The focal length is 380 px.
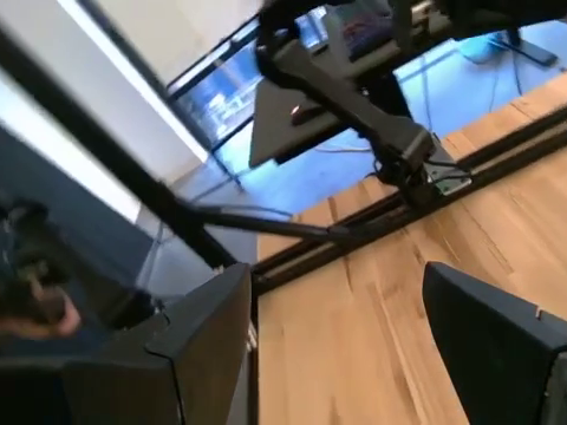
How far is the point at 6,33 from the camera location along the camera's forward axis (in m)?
0.47

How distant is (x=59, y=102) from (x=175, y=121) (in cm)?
267.4

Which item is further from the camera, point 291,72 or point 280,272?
point 280,272

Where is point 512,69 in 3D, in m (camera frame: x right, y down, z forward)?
(1.312, -0.824, 2.112)

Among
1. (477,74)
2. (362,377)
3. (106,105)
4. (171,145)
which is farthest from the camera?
(171,145)

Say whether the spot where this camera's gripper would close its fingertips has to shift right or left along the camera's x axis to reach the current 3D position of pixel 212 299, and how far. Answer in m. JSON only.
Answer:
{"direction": "left", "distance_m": 0.032}

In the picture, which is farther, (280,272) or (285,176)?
(285,176)

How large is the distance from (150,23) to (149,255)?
1.63 m

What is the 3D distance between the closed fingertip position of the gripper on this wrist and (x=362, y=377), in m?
0.47

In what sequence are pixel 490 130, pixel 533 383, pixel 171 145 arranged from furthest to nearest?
pixel 171 145
pixel 490 130
pixel 533 383

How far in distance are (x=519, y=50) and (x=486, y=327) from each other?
8.867 ft

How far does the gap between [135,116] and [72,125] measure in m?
2.66

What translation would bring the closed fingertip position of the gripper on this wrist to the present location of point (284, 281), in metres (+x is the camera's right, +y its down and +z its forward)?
(-0.015, 0.112, 0.622)

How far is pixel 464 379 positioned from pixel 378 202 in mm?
648

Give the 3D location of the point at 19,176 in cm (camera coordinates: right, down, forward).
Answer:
(-153.4, -21.0, 231.1)

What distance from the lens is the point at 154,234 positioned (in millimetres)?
3156

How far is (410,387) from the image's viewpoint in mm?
471

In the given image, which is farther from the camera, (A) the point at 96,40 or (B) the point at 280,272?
(A) the point at 96,40

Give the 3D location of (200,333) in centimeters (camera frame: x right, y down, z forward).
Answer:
(-1.5, 2.1, 6.8)

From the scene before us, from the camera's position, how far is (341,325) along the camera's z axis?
1.944 ft

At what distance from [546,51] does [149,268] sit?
289.1cm

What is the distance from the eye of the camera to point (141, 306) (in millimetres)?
775

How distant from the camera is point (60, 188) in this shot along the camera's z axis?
2533mm

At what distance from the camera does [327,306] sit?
2.084 ft

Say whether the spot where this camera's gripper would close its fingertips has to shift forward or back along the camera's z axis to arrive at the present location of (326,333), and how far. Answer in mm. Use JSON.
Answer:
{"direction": "forward", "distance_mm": 491}

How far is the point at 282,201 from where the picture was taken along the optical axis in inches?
97.09

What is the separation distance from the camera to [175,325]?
6.9 cm
